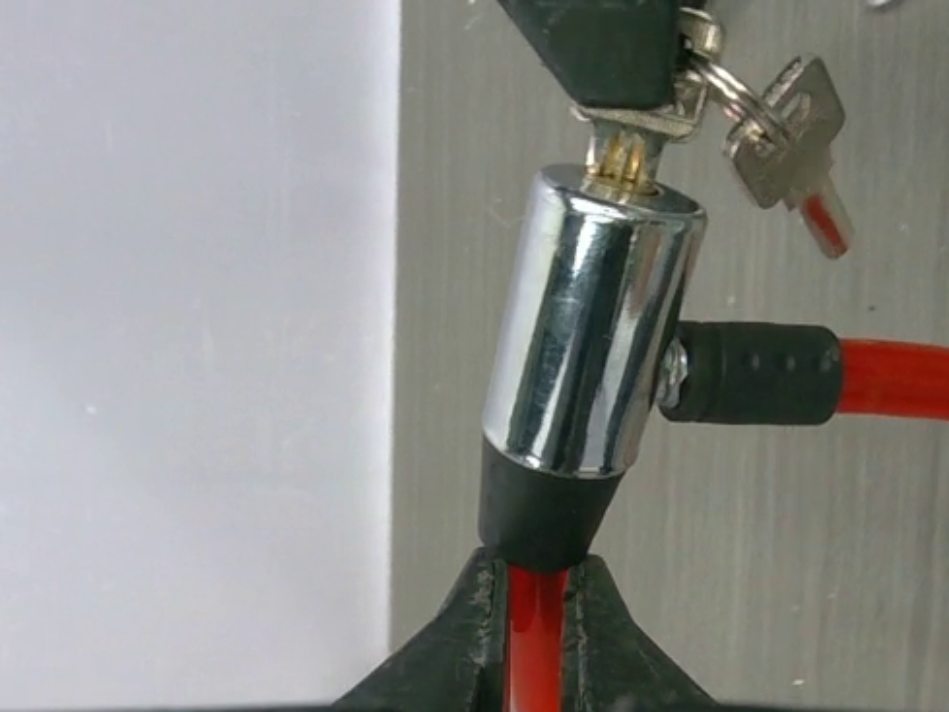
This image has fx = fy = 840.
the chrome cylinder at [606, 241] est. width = 2 cm
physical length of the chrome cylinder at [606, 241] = 4 cm
